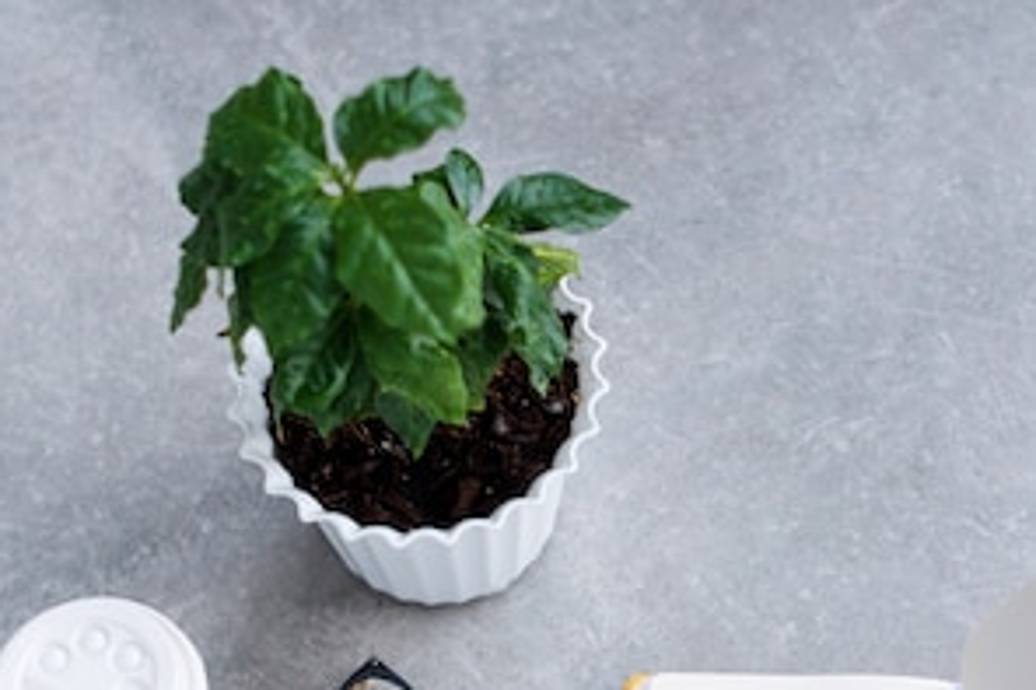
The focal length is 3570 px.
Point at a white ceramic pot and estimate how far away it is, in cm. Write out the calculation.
Pixel: (432, 548)
Opposite edges: (267, 492), (561, 495)
Apparent span = sqrt((561 - 267)**2 + (495 - 492)**2) = 294 px
True span ~ 12.1 cm
Distance from the camera = focal length * true span / apparent span = 3570 * 12.1 / 294 = 146.9 cm
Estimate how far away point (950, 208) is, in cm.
158.4
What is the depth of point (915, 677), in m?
1.517
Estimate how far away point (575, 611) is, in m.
1.527
